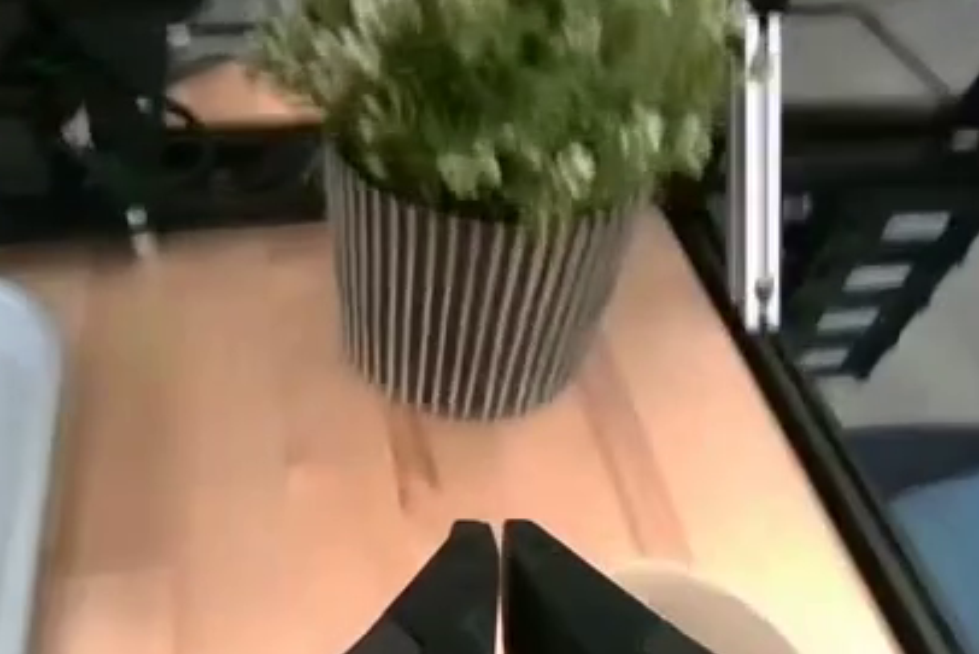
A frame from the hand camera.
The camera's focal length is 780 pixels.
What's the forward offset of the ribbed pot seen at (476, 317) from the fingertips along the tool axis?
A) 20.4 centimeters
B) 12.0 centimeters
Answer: A
